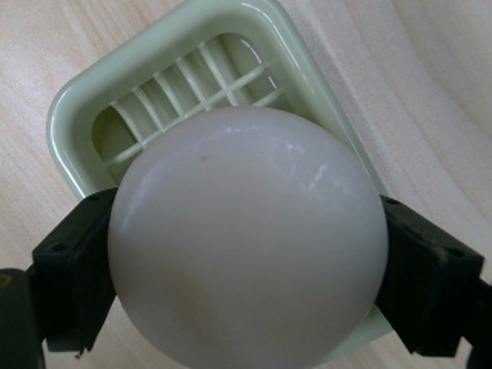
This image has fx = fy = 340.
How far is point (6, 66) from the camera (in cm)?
13.5
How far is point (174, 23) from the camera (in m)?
0.095
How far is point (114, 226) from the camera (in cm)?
7.8
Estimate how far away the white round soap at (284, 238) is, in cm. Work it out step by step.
Physical size ≈ 6.4 cm
Edges: (109, 238), (386, 238)
Apparent size = 386 − 109 = 277 px
Distance from the camera = focal length × physical size / apparent size = 340 × 6.4 / 277 = 7.9 cm
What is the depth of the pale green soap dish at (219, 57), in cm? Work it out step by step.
Physical size ≈ 8.2 cm
Edges: (55, 101), (333, 94)
Apparent size = √((333 − 55)² + (101 − 94)²) = 278 px
Distance from the camera = focal length × physical size / apparent size = 340 × 8.2 / 278 = 10.0 cm
